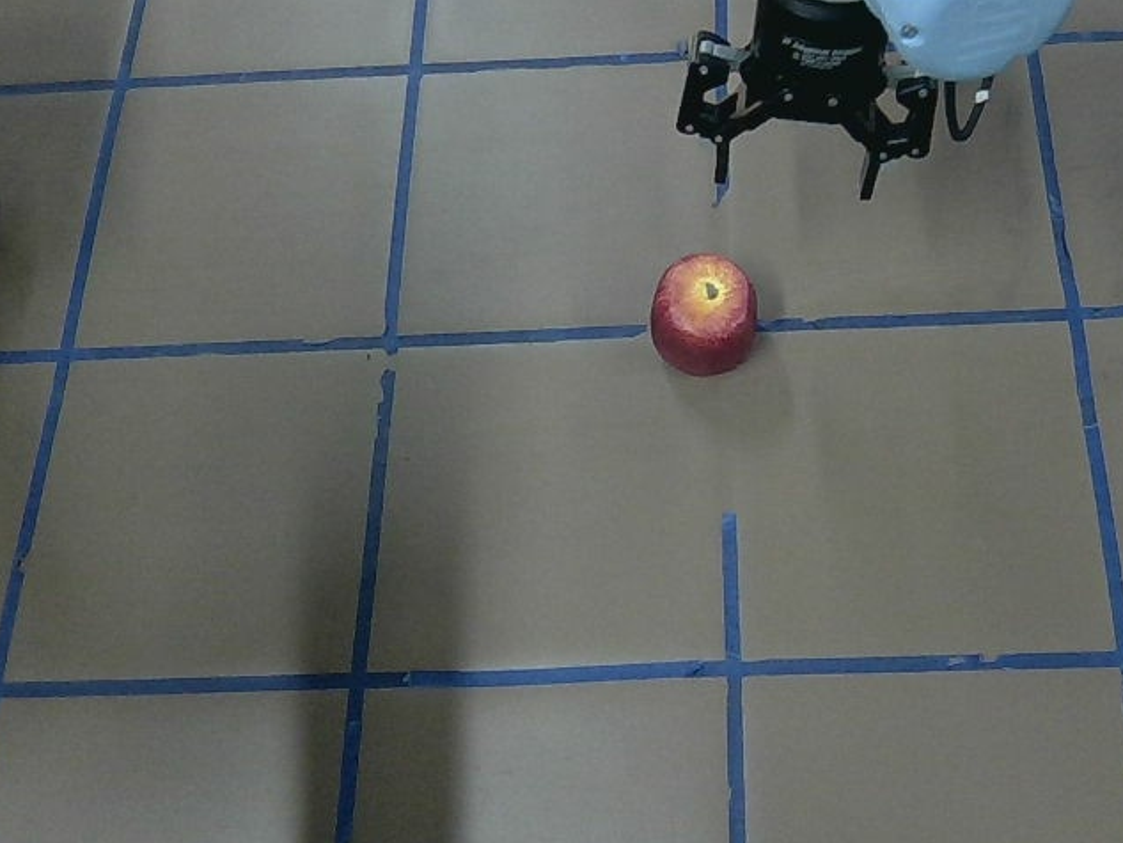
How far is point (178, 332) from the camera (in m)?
0.91
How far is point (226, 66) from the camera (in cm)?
100.1
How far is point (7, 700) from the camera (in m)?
0.80
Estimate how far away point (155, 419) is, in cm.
87.6
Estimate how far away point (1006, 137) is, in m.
0.94
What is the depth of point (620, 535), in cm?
82.5
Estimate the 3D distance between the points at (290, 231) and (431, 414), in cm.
19.6
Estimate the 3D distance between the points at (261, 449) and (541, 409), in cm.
19.8
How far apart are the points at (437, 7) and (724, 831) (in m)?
0.67
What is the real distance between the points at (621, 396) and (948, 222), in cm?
27.1
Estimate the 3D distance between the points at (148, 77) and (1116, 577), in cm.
82.7
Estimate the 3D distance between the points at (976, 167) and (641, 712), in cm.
46.4
